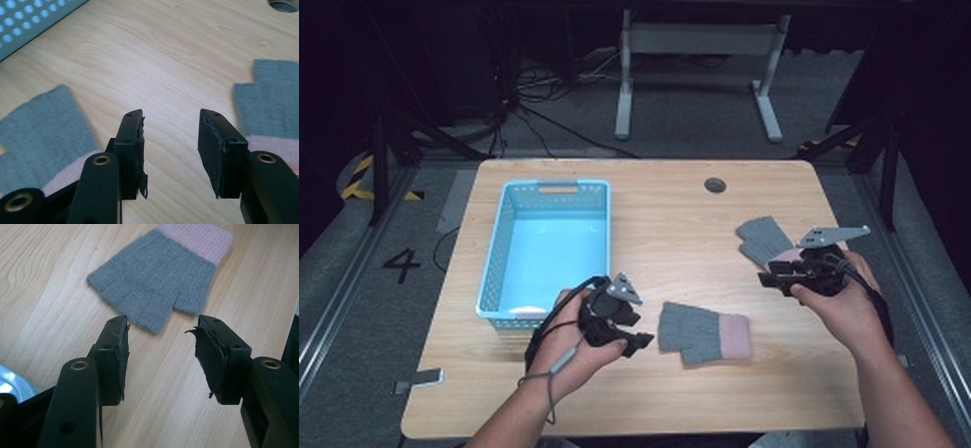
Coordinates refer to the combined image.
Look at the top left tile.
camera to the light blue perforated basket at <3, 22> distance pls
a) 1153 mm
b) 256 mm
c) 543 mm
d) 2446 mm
b
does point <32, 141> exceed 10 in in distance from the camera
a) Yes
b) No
b
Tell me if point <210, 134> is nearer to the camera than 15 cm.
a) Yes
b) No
a
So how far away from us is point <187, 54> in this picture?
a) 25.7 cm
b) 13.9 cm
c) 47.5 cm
a
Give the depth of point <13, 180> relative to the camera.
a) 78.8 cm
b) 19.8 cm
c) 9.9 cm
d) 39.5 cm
b
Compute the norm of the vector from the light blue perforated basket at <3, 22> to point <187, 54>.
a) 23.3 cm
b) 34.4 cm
a
